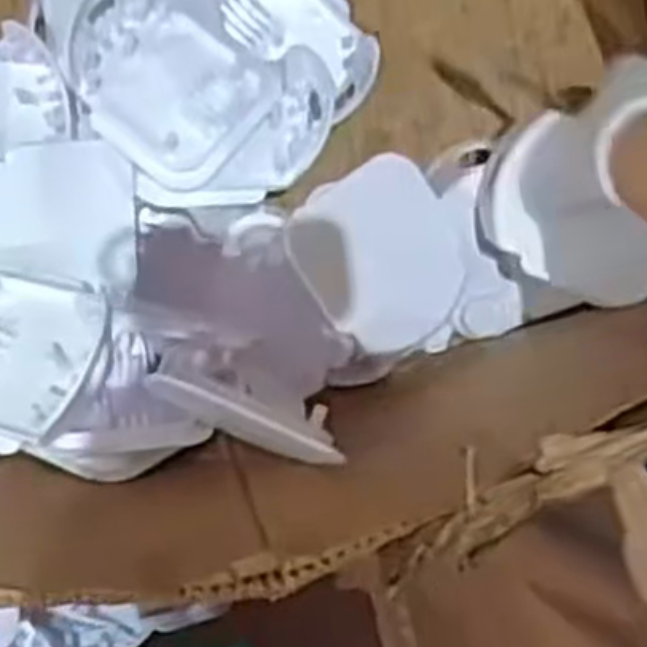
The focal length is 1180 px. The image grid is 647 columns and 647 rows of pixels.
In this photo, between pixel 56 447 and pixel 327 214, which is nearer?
pixel 56 447

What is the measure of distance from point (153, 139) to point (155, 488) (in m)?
0.174

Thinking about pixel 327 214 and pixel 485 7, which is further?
pixel 485 7

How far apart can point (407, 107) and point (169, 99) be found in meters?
0.147

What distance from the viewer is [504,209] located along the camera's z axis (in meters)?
0.610

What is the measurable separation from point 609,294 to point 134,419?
0.832 ft

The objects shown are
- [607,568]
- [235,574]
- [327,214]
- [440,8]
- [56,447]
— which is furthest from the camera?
[607,568]

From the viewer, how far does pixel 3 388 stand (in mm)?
533

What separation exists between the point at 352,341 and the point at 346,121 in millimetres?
136

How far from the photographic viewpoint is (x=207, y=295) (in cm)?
66.2

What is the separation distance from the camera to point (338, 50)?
655 mm

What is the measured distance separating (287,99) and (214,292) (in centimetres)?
11.7

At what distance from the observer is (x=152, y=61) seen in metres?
0.601

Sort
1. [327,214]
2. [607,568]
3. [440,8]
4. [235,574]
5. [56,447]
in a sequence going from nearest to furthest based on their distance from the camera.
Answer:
[235,574], [56,447], [327,214], [440,8], [607,568]

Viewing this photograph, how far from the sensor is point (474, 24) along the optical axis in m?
0.677

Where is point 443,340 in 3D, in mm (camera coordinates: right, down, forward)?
(67, 9, 674)

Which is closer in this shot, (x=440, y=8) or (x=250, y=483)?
(x=250, y=483)

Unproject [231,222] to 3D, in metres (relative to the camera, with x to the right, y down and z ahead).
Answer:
(-0.050, -0.055, 0.645)

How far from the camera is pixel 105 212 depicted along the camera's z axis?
0.607 meters

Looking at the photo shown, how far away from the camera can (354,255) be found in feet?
1.979

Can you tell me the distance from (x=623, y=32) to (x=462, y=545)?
361 millimetres

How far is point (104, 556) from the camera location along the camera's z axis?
0.452m

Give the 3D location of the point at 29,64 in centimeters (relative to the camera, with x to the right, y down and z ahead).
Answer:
(-15.6, -13.8, 61.6)
